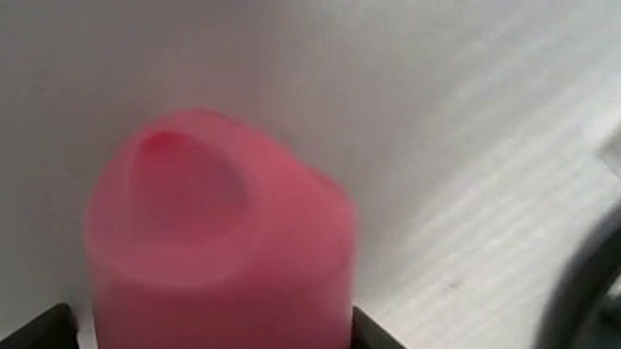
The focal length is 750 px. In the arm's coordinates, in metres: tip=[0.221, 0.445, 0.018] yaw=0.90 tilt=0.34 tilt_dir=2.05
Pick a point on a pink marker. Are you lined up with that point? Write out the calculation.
Pink marker: at (221, 242)
Spot straight below the gripper: (204, 317)
Offset right in the picture: about 0.001 m
Offset up in the picture: about 0.028 m
Picture right, in the arm's axes = (cos(yaw), sin(yaw)) = (cos(0.90), sin(0.90)) = (0.622, 0.783)
Picture up, in the arm's axes = (-sin(yaw), cos(yaw)) = (-0.783, 0.622)
Move = offset right * picture right + offset up * picture up = 0.001 * (0.622, 0.783) + 0.028 * (-0.783, 0.622) = (-0.021, 0.018) m
New position = tip + move = (0.221, 0.445) + (-0.021, 0.018) = (0.200, 0.463) m
Length of the move = sqrt((-0.021)^2 + 0.018^2) = 0.028 m
Lined up (within 0.02 m)? 0.028 >= 0.02, so no
